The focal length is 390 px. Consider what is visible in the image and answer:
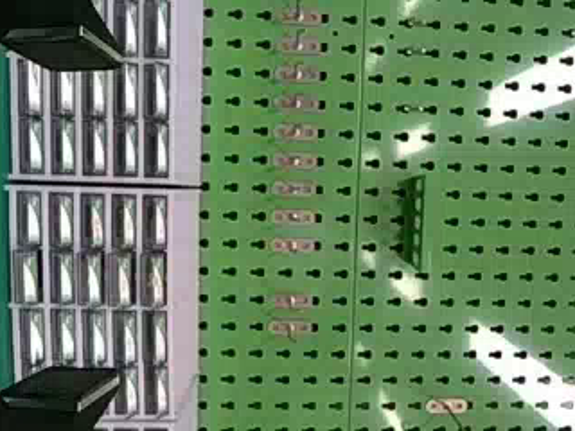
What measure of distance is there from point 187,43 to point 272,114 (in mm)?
173

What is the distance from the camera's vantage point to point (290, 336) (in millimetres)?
700

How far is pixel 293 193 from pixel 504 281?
420mm

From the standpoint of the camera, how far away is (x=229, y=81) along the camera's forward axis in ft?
2.236

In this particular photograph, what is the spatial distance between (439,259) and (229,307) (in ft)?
1.278

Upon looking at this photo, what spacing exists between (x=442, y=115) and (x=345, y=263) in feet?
1.034

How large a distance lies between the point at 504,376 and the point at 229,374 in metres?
0.512

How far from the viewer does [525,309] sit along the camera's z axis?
27.19 inches

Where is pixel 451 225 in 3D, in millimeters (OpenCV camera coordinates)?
(300, 18, 690)

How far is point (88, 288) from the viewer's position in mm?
540

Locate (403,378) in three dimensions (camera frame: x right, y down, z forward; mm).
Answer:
(214, 301, 700)

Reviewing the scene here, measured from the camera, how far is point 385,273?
69.2cm

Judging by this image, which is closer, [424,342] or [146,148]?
[146,148]

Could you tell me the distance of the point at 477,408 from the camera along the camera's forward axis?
2.301 feet

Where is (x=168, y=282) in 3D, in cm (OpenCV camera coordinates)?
(-16.3, 9.3, 54.1)

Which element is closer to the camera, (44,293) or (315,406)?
(44,293)

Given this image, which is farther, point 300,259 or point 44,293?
point 300,259

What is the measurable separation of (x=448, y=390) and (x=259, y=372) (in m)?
0.353

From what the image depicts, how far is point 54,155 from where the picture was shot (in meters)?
0.543

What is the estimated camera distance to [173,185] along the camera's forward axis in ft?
1.836

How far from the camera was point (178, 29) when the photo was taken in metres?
0.548
